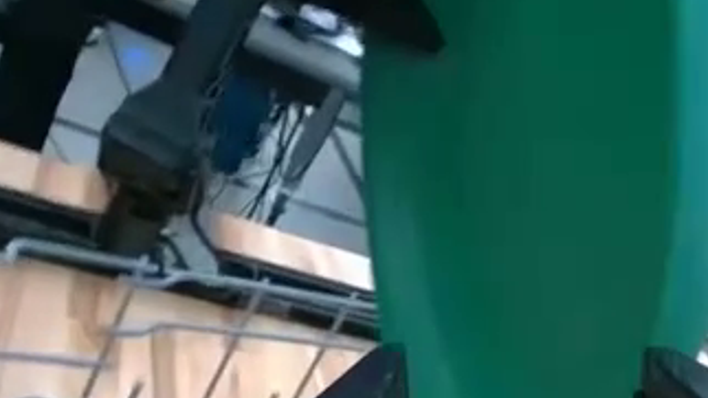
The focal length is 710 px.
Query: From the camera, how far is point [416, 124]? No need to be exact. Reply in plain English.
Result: Somewhere near 31cm.
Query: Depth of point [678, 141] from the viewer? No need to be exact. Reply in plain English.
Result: About 11cm from the camera.
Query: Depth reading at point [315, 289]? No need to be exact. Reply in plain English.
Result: I'd estimate 81cm.
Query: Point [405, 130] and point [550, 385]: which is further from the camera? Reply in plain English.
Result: Point [405, 130], it's more distant.
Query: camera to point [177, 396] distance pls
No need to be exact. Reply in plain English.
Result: 58cm.
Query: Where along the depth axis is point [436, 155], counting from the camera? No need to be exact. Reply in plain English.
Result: Point [436, 155] sits about 30cm away.
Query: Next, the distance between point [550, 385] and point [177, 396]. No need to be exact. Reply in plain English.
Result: Just about 45cm.
